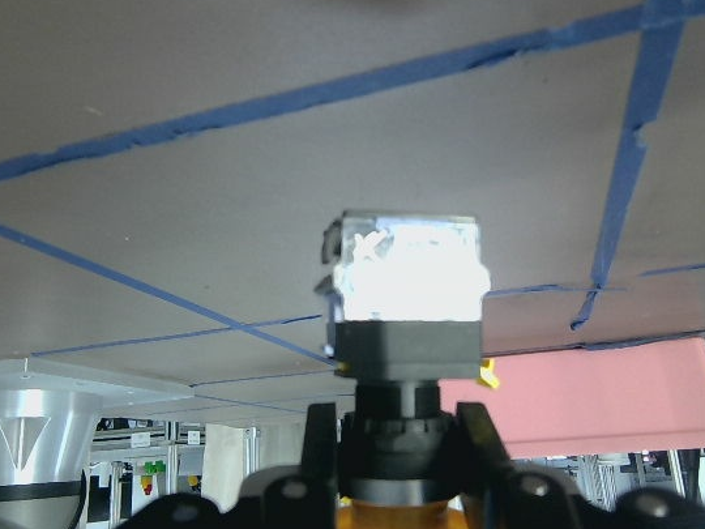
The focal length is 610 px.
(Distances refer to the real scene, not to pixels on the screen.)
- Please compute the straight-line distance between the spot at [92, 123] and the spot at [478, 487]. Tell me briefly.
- 0.14 m
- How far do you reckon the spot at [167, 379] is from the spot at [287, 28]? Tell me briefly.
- Approximately 0.55 m.
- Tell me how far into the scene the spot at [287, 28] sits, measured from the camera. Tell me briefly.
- I'd say 0.14 m.
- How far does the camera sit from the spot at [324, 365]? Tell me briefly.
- It's about 0.61 m away.
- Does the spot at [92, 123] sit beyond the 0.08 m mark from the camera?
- Yes
